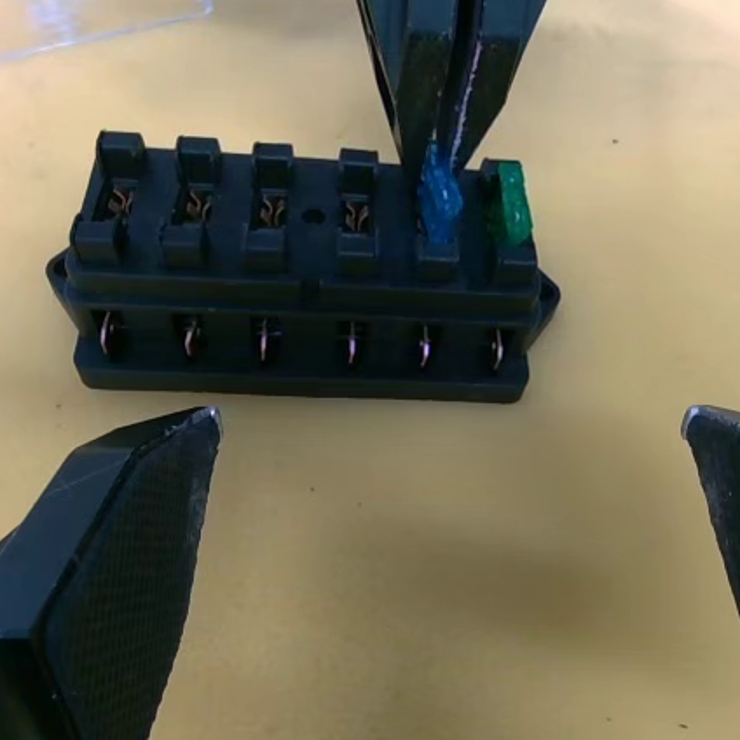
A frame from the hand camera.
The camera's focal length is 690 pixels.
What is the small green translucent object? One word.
Fuse
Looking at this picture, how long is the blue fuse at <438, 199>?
approximately 0.8 inches
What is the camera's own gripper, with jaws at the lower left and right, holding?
It is holding nothing, as its jaws are wide apart and empty.
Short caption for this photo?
Grippers working on a black fuse box
